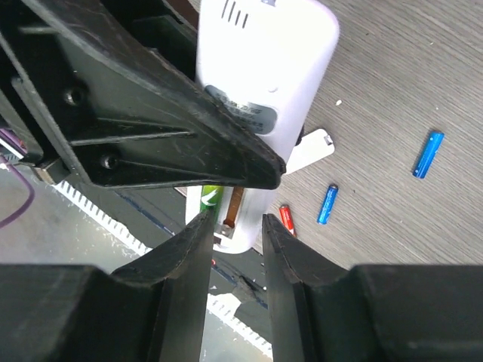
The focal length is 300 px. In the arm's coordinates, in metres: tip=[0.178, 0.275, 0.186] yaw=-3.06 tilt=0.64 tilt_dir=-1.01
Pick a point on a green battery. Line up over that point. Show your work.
Green battery: pixel (212, 194)
Where the gripper would land: (237, 216)
Gap right in the image ≈ -0.009 m
Gap up in the image ≈ 0.014 m
Image right, in the arm's axes = (cos(yaw), sin(yaw)) = (cos(-3.06), sin(-3.06)) = (-0.997, -0.082)
Image up, in the arm's axes = (-sin(yaw), cos(yaw)) = (0.082, -0.997)
Move = gap right · image right + gap up · image up = -0.009 · (-0.997, -0.082) + 0.014 · (0.082, -0.997) = (0.010, -0.013) m
Goal = tip + move = (0.178, 0.275) + (0.010, -0.013) = (0.188, 0.262) m
Distance to move = √(0.010² + (-0.013)²) = 0.016 m
Lined up before moving (within 0.02 m)? 0.016 < 0.02, so yes
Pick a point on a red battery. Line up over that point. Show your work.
Red battery: pixel (285, 215)
Where the gripper would land: (237, 216)
Gap right in the image ≈ -0.005 m, after correcting for the viewing angle (in raw pixels, the point is right of the landing spot)
Gap up in the image ≈ -0.073 m
Image right, in the arm's axes = (cos(yaw), sin(yaw)) = (cos(-3.06), sin(-3.06)) = (-0.997, -0.082)
Image up, in the arm's axes = (-sin(yaw), cos(yaw)) = (0.082, -0.997)
Move = gap right · image right + gap up · image up = -0.005 · (-0.997, -0.082) + (-0.073) · (0.082, -0.997) = (-0.001, 0.073) m
Goal = tip + move = (0.178, 0.275) + (-0.001, 0.073) = (0.177, 0.348) m
Distance to move = √((-0.001)² + 0.073²) = 0.073 m
Lined up before moving (within 0.02 m)? 0.073 ≥ 0.02, so no
